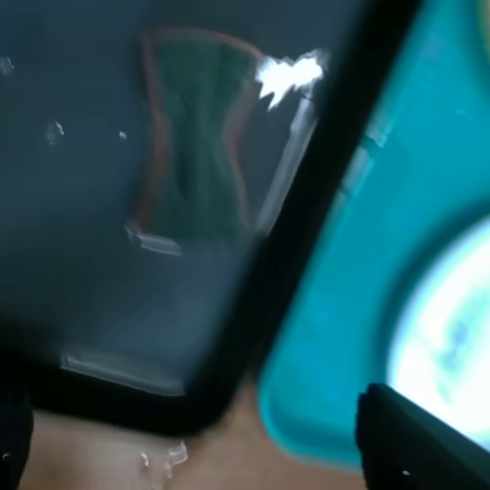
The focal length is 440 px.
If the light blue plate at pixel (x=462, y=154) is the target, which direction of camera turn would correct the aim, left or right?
right
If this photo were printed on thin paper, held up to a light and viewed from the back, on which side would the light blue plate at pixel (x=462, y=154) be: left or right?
left
